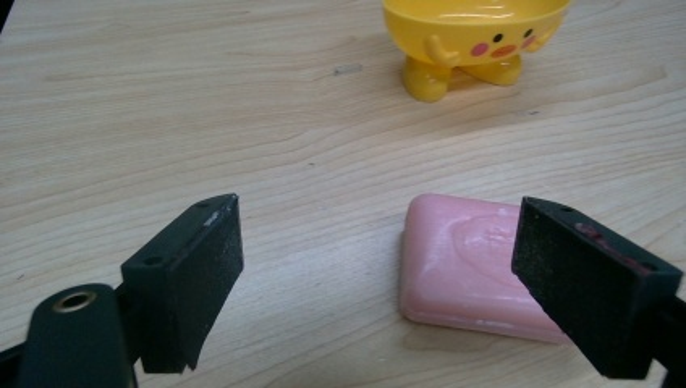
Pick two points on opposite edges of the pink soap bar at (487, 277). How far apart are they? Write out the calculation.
Physical size ≈ 5.2 cm
Endpoints: (480, 330), (498, 205)
Size in the image = √((498 − 480)² + (330 − 205)²) = 126 px
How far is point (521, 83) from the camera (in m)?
0.254
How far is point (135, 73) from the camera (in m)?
0.238
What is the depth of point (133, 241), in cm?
16.5
